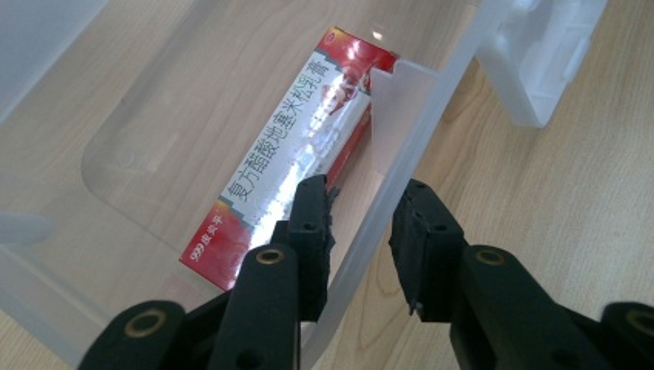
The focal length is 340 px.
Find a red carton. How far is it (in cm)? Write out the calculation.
Pixel: (316, 127)
Opposite edges: (216, 283), (369, 44)
Size in pixels = sqrt((369 - 216)**2 + (283 - 44)**2) = 284 px
Physical size ~ 14.4 cm
Depth = focal length * physical size / size in pixels = 340 * 14.4 / 284 = 17.2 cm
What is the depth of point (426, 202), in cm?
8.9
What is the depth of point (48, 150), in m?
0.210
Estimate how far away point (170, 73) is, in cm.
21.6
